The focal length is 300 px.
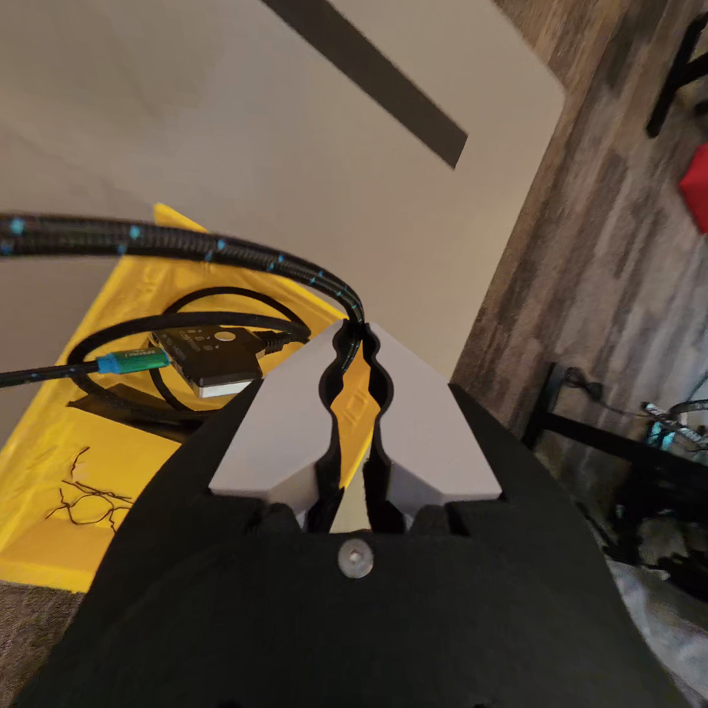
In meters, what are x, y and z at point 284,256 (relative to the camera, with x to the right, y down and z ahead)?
(-0.020, -0.028, 0.084)

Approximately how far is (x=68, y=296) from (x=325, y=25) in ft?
1.153

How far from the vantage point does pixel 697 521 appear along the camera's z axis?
5.436 ft

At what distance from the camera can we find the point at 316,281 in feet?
0.304

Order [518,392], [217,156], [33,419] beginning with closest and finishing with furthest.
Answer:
[33,419] → [217,156] → [518,392]

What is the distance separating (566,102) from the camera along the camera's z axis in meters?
1.288

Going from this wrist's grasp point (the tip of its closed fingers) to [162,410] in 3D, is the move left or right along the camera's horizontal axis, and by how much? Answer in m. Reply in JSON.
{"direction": "left", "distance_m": 0.150}

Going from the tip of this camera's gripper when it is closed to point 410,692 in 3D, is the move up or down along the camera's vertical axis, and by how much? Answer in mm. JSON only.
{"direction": "down", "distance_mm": 57}

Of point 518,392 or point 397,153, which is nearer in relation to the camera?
point 397,153

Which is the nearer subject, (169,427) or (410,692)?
(410,692)

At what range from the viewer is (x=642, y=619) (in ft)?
3.389

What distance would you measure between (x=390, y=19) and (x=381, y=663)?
483 mm

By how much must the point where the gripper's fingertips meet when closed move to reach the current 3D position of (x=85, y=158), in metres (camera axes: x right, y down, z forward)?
(-0.221, -0.145, 0.091)

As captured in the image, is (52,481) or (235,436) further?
(52,481)

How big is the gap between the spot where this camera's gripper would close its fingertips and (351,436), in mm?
162

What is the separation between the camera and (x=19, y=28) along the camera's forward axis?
221 millimetres

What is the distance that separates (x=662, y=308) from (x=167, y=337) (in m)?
2.494

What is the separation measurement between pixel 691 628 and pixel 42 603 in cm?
199.0

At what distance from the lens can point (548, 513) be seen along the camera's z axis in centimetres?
6.0

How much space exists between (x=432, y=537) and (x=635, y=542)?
259.2 cm

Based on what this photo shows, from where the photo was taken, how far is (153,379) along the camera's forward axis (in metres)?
0.266

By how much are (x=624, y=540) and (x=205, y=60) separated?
2672 millimetres

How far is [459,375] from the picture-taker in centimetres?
127.8

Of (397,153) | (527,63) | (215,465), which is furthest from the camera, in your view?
(527,63)

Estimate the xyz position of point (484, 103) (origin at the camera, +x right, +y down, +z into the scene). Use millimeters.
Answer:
(162, -311, 368)

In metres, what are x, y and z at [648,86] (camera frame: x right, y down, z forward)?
(1.440, -1.312, 1.455)

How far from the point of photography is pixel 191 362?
189mm
